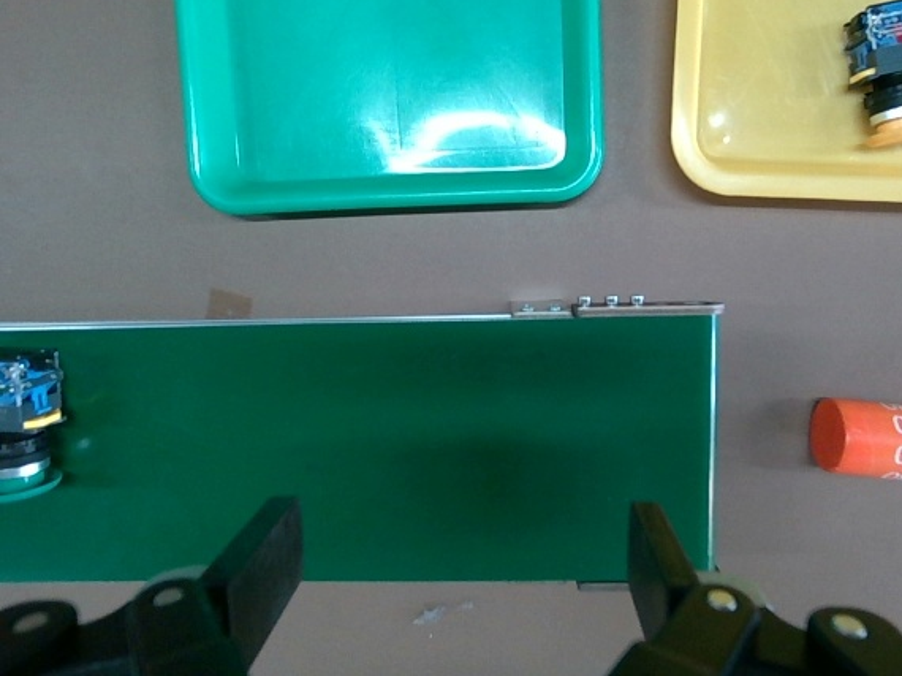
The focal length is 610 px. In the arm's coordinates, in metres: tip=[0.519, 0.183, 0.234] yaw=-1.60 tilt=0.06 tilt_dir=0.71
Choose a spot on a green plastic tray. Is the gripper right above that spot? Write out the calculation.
Green plastic tray: pixel (377, 62)
Where the gripper would land: (501, 387)
Gap right in the picture: about -0.079 m
Gap up in the picture: about 0.195 m
Picture right, in the arm's axes = (cos(yaw), sin(yaw)) = (cos(-1.60), sin(-1.60)) = (-0.029, -1.000)
Picture up, in the arm's axes = (-sin(yaw), cos(yaw)) = (1.000, -0.029)
Move = gap right * picture right + gap up * picture up = -0.079 * (-0.029, -1.000) + 0.195 * (1.000, -0.029) = (0.197, 0.073) m
Goal = tip + move = (0.519, 0.183) + (0.197, 0.073) = (0.716, 0.256) m
Length of the move = sqrt(0.197^2 + 0.073^2) = 0.210 m
Lined up (within 0.02 m)? 0.210 >= 0.02, so no
